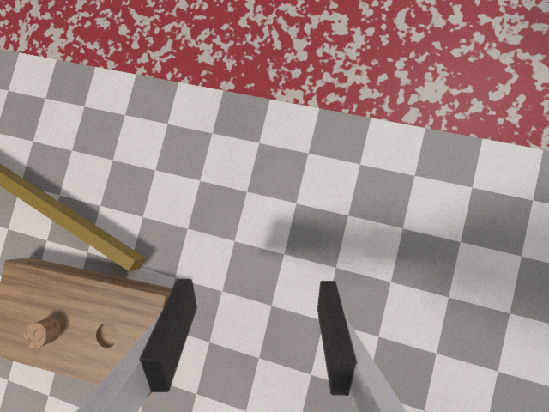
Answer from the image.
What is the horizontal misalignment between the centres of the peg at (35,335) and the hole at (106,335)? 4.3 centimetres.
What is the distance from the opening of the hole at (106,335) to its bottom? 0.3 centimetres.
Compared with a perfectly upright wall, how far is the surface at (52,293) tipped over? 90°.
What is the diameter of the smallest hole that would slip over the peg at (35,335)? 1.6 centimetres.
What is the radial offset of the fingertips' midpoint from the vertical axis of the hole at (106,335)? 11.5 centimetres.
